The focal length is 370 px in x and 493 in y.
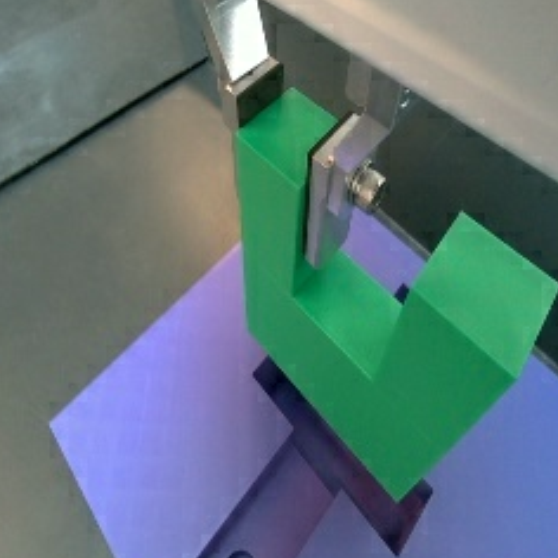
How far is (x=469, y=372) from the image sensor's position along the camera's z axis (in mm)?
100

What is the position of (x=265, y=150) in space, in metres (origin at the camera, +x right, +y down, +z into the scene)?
(-0.004, -0.033, 0.125)

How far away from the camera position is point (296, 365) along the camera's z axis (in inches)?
6.90

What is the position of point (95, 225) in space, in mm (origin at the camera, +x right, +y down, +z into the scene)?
(-170, -37, 337)

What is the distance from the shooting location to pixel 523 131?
6.4 centimetres

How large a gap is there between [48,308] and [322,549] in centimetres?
25.4

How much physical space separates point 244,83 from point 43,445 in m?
0.236

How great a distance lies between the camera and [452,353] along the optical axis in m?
0.102

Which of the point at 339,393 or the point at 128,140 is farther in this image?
the point at 128,140

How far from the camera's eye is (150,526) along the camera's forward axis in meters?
0.179

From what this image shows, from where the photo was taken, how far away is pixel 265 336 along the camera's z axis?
18.7cm

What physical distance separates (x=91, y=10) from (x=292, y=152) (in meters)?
0.386

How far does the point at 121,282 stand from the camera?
0.309 meters

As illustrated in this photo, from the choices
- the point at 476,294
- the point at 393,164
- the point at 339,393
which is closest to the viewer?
the point at 476,294

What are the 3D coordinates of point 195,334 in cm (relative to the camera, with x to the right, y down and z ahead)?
(-5.3, 2.6, 23.0)

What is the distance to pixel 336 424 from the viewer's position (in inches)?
6.82

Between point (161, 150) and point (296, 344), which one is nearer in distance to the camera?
point (296, 344)

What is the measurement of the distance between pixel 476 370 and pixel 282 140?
79 mm

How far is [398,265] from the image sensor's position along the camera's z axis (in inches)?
10.27

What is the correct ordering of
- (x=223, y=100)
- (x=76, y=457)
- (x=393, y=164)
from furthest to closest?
1. (x=393, y=164)
2. (x=76, y=457)
3. (x=223, y=100)

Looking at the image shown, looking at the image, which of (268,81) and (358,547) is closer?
(268,81)

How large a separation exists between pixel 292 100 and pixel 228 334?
126 millimetres

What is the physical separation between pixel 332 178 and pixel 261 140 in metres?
0.030
